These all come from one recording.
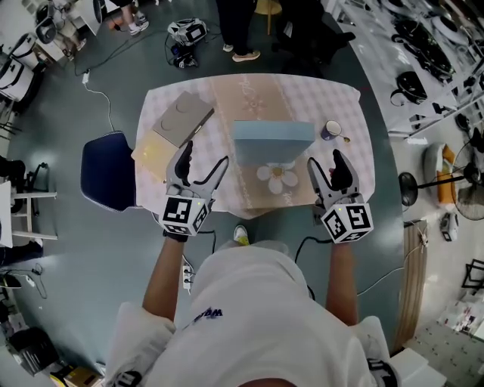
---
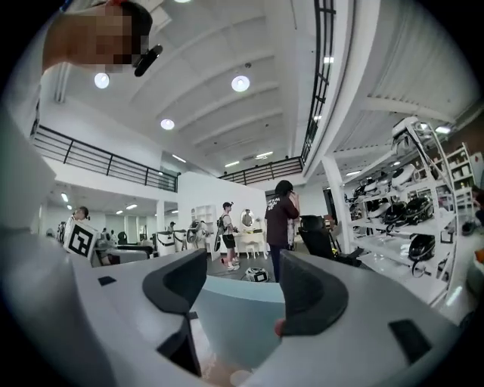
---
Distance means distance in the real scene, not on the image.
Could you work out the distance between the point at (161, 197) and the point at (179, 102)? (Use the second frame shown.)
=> It comes to 4.12 m.
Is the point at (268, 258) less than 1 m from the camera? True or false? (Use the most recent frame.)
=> False.
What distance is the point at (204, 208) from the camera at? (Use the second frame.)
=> The camera is 4.07 m from the point at (204, 208).
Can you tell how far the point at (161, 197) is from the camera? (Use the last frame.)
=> It's about 4.16 m away.
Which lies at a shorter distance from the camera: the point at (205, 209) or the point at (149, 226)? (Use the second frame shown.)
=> Looks like the point at (205, 209).
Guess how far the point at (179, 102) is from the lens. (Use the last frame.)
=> 3.70 m.
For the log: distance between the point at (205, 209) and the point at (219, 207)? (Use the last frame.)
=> 0.56 m
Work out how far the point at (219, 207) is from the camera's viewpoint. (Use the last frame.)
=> The depth is 3.99 m.
